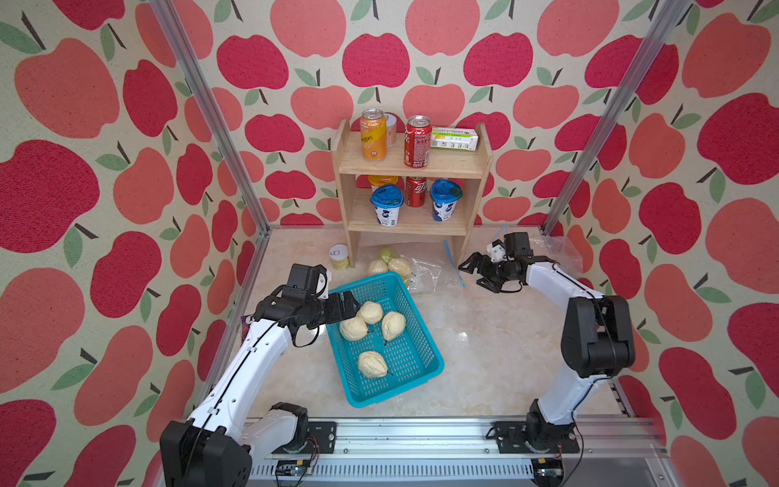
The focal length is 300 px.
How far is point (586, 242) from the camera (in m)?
1.02
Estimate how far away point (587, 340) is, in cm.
49.8
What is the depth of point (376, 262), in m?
1.02
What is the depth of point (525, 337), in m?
0.94
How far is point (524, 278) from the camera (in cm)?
70.5
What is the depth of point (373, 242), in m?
1.18
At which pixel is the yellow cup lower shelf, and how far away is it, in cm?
(375, 181), 93.2 cm
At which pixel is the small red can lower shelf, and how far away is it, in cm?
(415, 188), 92.2 cm
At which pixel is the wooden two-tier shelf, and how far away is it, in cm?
(417, 222), 95.5 cm
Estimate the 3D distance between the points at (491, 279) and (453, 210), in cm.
24.5
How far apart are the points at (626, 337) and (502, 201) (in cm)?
76.5
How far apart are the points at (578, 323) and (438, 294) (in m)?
0.54
